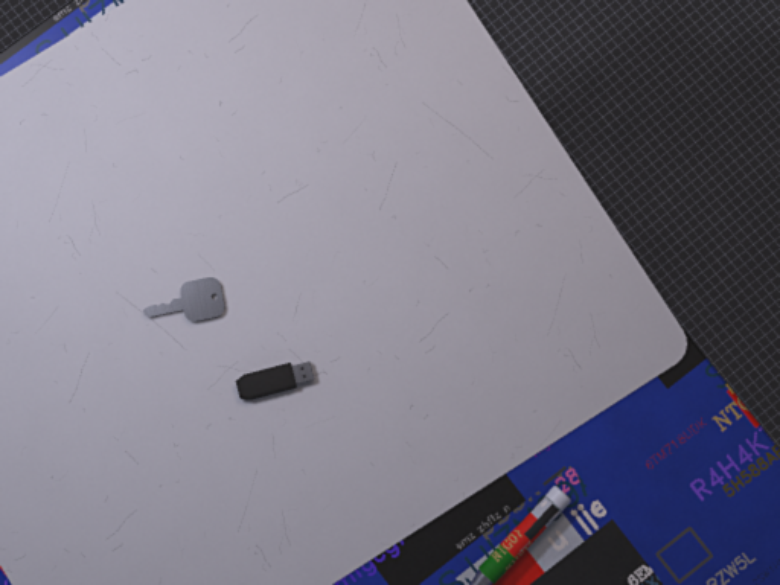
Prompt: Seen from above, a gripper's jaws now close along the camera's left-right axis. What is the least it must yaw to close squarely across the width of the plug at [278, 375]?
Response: ~73°

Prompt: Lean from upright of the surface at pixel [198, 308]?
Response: ~90°

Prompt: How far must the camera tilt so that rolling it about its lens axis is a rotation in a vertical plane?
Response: ~84°

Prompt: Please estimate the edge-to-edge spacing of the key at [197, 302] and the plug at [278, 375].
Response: ~41 mm

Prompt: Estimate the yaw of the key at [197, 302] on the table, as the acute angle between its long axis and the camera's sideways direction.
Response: ~12°

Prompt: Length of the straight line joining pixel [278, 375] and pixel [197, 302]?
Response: ~71 mm

